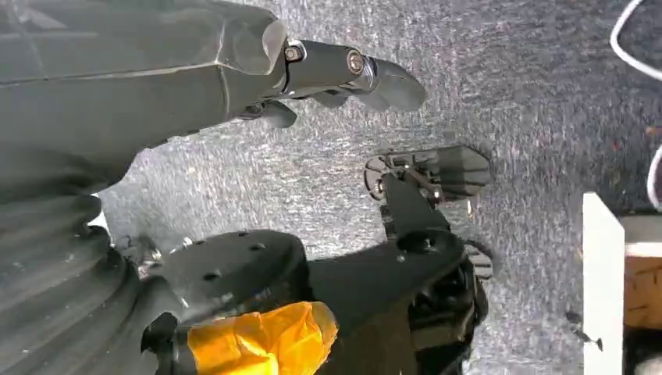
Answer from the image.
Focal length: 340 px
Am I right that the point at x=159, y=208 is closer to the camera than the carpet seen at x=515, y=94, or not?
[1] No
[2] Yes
[1] No
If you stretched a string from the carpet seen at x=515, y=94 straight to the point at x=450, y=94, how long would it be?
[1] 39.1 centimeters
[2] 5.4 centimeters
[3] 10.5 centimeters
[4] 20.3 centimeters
[3] 10.5 centimeters
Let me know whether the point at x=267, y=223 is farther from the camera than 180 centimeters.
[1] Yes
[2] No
[2] No
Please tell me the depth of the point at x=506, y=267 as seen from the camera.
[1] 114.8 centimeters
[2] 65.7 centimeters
[2] 65.7 centimeters
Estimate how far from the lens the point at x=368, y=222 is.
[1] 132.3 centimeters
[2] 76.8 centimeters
[2] 76.8 centimeters
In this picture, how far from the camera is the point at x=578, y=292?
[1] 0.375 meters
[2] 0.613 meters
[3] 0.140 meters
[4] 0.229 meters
[2] 0.613 meters
